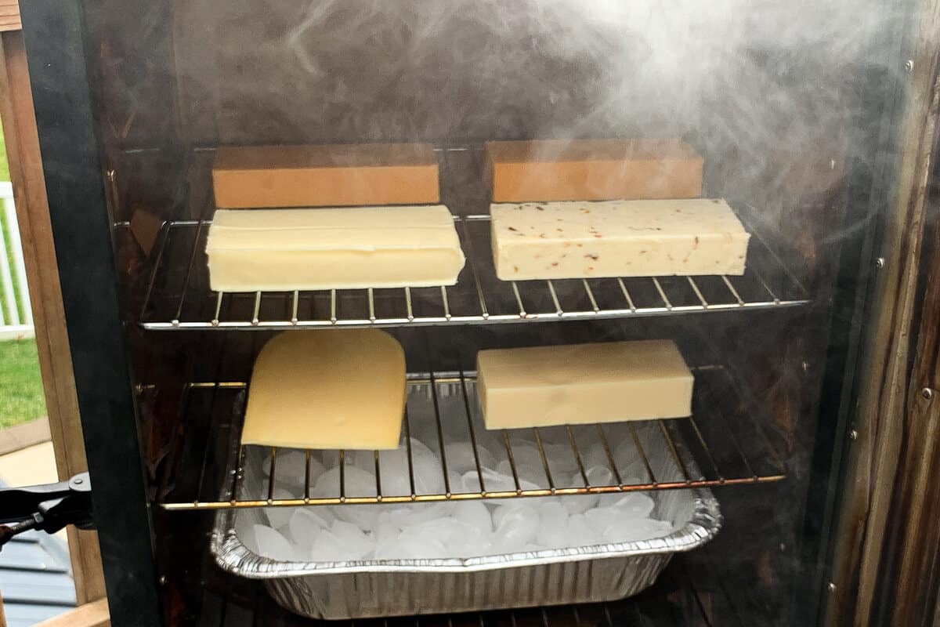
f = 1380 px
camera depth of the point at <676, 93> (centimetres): 92.8
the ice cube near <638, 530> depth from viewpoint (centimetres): 92.0
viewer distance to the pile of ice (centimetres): 93.6
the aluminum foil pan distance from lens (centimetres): 88.3
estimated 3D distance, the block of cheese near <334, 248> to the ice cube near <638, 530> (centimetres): 28.5
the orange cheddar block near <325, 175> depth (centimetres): 85.6
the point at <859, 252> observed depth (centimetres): 78.8
